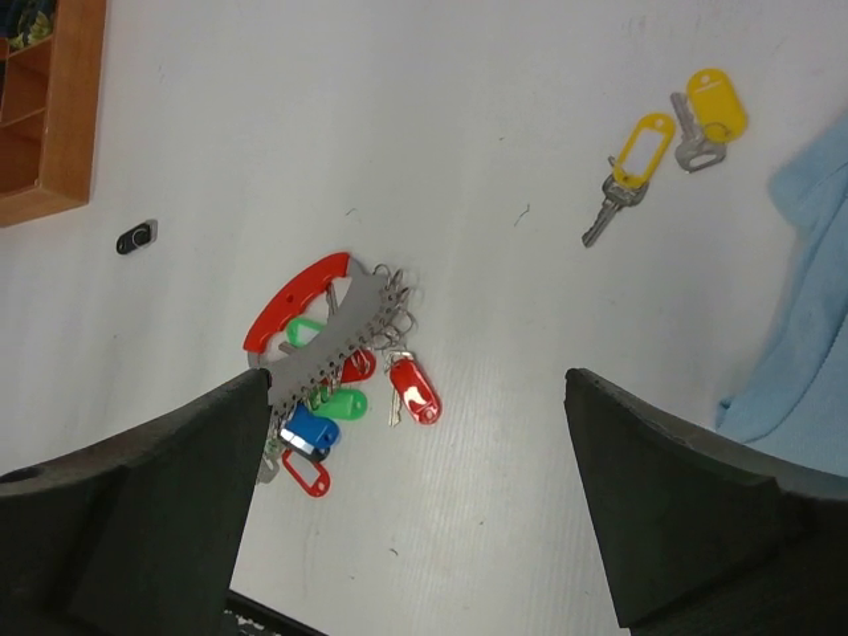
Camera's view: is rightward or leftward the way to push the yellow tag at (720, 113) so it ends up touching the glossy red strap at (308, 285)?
Leftward.
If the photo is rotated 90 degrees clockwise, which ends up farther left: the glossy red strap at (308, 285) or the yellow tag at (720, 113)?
The glossy red strap.
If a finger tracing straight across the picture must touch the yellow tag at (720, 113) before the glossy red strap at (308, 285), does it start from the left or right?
Right.
